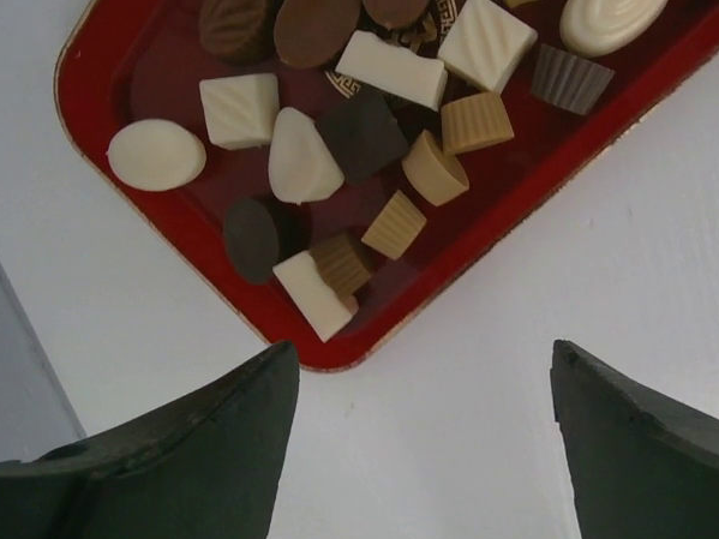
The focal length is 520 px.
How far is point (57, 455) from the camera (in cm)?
7.1
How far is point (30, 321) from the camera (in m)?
0.27
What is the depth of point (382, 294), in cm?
21.9
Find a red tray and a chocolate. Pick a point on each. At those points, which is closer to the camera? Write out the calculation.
Red tray: at (135, 63), depth ~ 21.0 cm
Chocolate: at (360, 132), depth ~ 18.3 cm
Comparison: 18.3 < 21.0
Answer: chocolate
